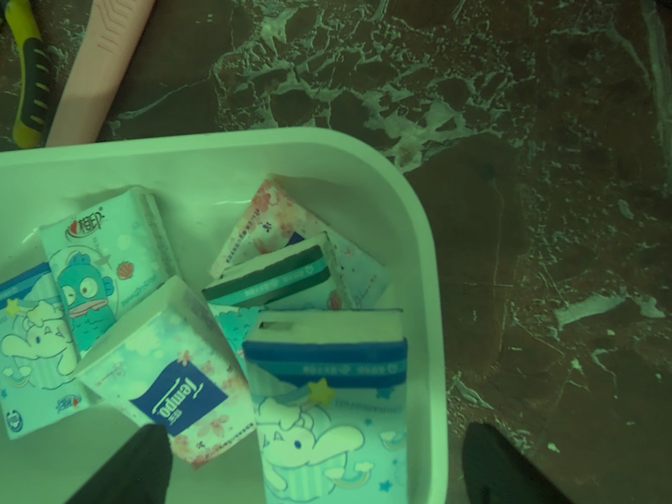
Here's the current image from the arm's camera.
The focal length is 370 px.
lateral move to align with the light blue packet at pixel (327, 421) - 3 mm to the right
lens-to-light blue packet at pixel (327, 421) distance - 120 mm
